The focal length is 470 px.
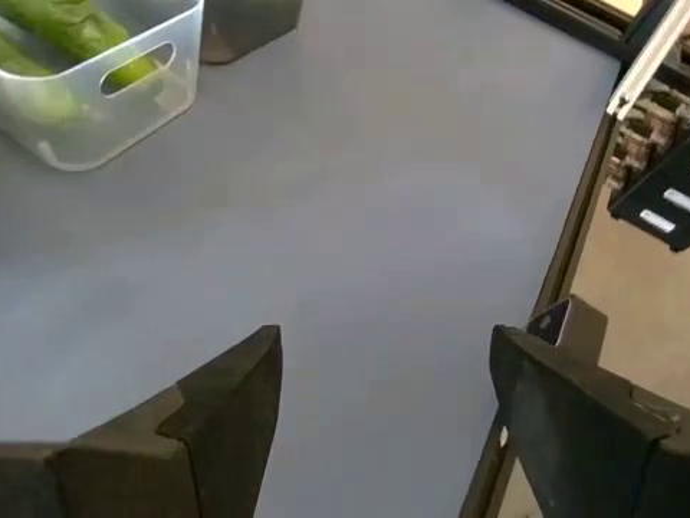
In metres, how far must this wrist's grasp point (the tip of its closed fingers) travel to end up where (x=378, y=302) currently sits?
0.190

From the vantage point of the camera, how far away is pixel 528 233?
0.365 m

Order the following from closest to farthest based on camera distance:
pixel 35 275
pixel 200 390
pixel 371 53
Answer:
pixel 200 390, pixel 35 275, pixel 371 53

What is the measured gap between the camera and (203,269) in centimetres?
28.6

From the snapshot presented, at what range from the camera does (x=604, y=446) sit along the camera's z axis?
65 millimetres

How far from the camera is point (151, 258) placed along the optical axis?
0.283 metres

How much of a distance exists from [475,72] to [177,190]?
0.318 m

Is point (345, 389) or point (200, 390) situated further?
point (345, 389)

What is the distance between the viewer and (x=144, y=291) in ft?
0.890

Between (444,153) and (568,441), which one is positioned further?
(444,153)

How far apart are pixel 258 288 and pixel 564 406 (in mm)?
230

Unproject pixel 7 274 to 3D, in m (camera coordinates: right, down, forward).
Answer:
(-0.190, 0.009, 0.261)

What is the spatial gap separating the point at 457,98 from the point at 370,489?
347mm

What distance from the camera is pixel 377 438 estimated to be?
0.254 metres

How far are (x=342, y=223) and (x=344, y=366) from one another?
0.336 ft

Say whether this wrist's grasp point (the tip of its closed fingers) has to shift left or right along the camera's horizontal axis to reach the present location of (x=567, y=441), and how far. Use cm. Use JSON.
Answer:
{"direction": "right", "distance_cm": 2.6}

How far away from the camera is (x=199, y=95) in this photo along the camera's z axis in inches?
14.26

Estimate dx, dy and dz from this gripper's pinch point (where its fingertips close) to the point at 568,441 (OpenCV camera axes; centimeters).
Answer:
(2.6, 0.9, -3.5)

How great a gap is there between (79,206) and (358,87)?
9.60 inches

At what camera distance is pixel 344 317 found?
0.946 ft

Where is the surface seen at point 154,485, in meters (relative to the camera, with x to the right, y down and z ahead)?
(-0.021, 0.025, 0.050)

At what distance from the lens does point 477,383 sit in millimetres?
283

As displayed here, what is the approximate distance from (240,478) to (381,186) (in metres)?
0.294

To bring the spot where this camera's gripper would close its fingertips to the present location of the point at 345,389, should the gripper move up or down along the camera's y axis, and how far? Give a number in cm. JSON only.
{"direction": "down", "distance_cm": 5.4}

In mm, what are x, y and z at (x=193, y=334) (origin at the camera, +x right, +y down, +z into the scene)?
(-86, 43, 264)

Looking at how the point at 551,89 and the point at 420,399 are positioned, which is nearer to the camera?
the point at 420,399

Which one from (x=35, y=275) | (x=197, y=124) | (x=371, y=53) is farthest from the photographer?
(x=371, y=53)
